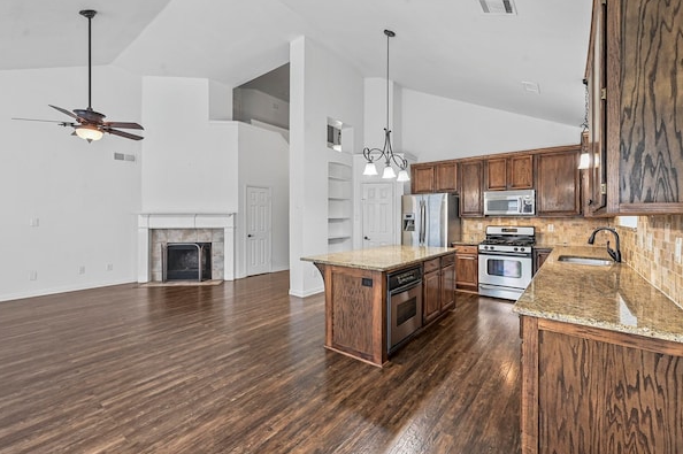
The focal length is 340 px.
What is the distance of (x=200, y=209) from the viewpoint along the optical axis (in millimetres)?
6990

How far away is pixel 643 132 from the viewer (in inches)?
48.6

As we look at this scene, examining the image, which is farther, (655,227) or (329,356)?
(329,356)

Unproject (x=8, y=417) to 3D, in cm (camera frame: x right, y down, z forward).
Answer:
(-220, 126, 228)

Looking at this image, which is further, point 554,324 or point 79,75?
point 79,75

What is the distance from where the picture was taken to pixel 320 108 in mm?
5826

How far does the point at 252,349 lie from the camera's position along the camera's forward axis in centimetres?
338

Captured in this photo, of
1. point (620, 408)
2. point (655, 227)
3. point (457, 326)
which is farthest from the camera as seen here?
point (457, 326)

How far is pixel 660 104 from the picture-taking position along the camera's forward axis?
3.95 feet

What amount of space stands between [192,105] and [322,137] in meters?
3.03

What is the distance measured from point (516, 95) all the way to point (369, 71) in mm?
2876

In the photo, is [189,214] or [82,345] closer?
[82,345]

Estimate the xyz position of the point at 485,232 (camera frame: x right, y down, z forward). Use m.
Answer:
(2.60, 0.10, 6.10)

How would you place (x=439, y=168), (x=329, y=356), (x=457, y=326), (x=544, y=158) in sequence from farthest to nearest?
1. (x=439, y=168)
2. (x=544, y=158)
3. (x=457, y=326)
4. (x=329, y=356)

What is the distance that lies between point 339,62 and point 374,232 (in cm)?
325

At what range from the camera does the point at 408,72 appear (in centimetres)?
565

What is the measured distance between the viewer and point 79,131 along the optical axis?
4221 mm

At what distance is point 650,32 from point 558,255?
9.14 feet

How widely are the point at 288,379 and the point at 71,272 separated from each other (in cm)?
528

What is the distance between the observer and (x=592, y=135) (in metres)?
1.87

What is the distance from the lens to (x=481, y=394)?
253 centimetres

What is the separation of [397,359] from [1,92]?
679cm

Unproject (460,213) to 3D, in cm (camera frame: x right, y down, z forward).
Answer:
(214, -25, 607)
